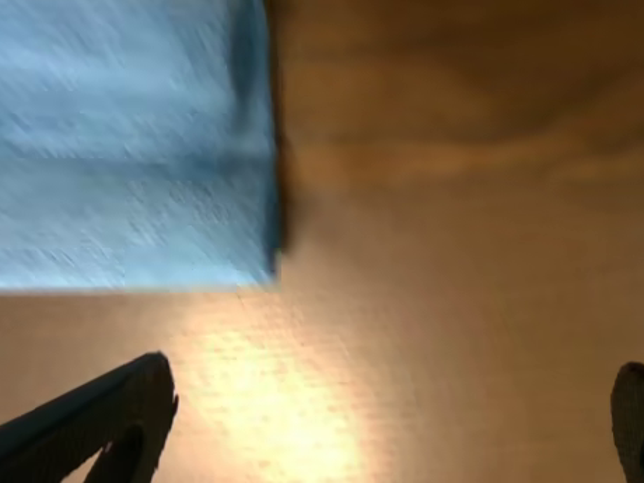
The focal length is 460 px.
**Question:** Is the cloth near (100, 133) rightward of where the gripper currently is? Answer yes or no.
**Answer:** no

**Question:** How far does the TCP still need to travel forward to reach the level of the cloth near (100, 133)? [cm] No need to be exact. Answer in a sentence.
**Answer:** The forward distance from the fingertips along the gripper's axis to the cloth near (100, 133) is 8 centimetres.

